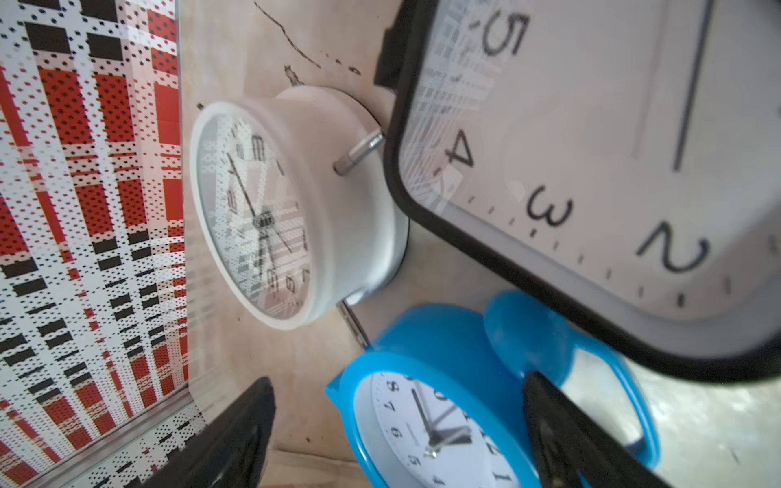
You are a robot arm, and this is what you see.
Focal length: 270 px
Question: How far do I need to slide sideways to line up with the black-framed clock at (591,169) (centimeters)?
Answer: Probably 4.7 centimeters right.

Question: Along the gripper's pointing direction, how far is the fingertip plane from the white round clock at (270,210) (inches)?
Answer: Around 2.4 inches to go.

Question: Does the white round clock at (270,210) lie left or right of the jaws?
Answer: The white round clock at (270,210)? left.

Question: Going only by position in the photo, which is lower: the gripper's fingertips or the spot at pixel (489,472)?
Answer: The spot at pixel (489,472) is lower in the photo.

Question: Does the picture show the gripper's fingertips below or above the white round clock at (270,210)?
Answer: The gripper's fingertips appear below the white round clock at (270,210) in the picture.

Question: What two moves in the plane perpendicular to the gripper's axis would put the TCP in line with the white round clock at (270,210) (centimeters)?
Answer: It's 6.1 centimeters left and 4.0 centimeters up in the gripper's frame.

